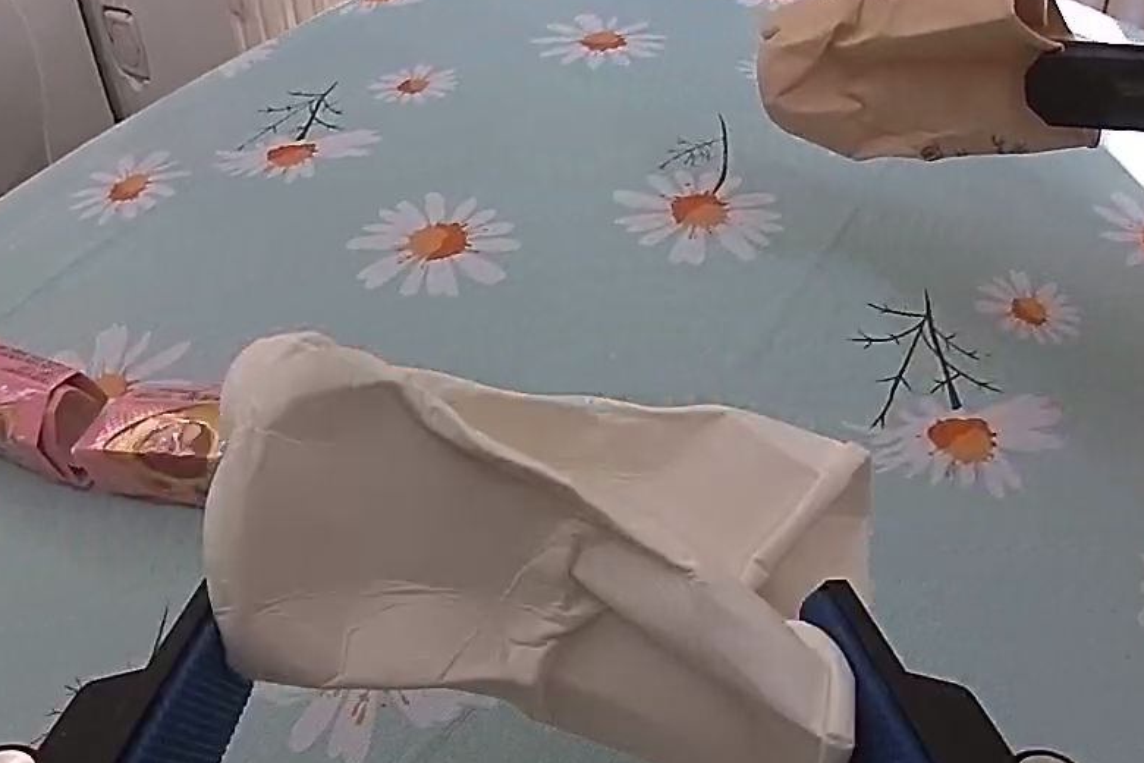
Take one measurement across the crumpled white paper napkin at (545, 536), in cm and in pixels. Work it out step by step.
Physical span: about 4.0 cm
Edges: (507, 703), (578, 398)
Apparent span = sqrt((578 - 507)^2 + (703 - 398)^2) = 313 px
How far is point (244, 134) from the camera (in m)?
0.398
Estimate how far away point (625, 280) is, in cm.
30.9
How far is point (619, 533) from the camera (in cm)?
10.3
